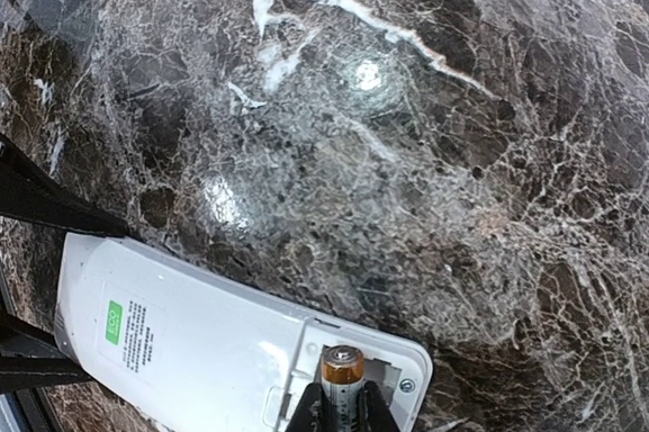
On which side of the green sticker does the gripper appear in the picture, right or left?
right
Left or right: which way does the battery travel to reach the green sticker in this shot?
left
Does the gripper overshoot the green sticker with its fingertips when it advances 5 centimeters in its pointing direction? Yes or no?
yes
